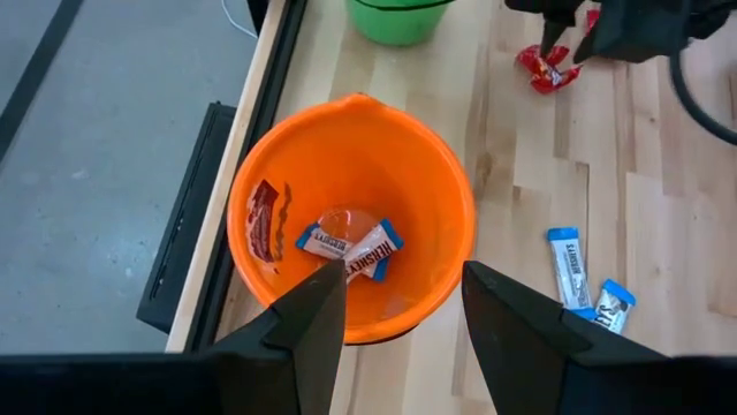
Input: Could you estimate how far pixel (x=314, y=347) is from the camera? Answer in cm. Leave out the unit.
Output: 7.0
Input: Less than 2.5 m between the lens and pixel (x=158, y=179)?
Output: yes
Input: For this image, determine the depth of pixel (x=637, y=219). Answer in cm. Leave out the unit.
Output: 41.0
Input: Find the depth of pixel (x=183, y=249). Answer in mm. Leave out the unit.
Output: 699
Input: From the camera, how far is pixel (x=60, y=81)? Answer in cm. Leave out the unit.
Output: 128.3
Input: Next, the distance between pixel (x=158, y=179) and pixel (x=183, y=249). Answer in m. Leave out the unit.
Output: 0.652
